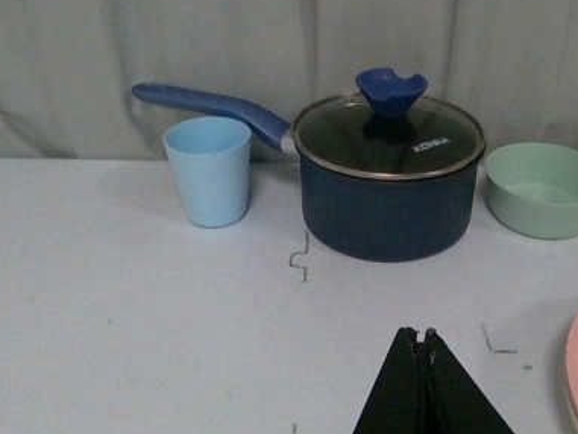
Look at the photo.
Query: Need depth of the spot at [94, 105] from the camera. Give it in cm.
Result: 62.7 centimetres
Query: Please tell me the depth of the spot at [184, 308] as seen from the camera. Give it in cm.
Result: 48.8 centimetres
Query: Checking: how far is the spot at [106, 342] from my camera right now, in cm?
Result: 46.3 centimetres
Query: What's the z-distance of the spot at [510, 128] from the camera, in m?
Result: 0.599 metres
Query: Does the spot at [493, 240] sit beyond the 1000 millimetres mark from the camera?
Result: nope
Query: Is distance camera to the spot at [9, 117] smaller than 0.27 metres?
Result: nope
